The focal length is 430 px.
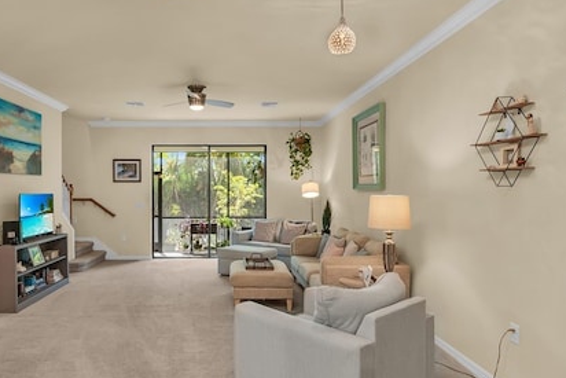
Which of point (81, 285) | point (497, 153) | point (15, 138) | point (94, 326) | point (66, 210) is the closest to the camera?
point (497, 153)

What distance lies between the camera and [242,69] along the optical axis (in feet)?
16.1

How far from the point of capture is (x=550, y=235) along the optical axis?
274cm

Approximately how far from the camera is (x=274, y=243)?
7354mm

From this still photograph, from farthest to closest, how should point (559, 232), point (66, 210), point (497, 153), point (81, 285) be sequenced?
point (66, 210) → point (81, 285) → point (497, 153) → point (559, 232)

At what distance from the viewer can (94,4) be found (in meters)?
3.06

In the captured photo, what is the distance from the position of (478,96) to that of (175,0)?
2377 mm

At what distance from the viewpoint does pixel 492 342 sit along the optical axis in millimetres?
3246

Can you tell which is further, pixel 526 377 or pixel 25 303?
pixel 25 303

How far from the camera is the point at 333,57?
15.0 ft

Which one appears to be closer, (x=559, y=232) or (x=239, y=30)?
(x=559, y=232)

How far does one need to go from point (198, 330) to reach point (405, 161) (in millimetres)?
2792

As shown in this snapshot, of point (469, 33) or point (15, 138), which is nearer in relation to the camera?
point (469, 33)

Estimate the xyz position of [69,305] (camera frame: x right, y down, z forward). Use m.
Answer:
(-2.66, 1.45, 5.00)

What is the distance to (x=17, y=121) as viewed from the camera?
5.18 meters

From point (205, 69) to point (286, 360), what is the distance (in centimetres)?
348

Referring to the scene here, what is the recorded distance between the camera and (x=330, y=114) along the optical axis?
808cm

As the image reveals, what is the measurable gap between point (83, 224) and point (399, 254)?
648 centimetres

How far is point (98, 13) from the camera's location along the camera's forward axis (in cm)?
321

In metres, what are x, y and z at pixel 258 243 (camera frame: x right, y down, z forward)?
(-0.44, 0.95, 7.35)

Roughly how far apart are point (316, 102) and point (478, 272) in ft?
13.8

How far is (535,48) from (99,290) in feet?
18.3

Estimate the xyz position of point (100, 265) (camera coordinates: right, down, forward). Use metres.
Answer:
(-3.46, 1.46, 7.70)
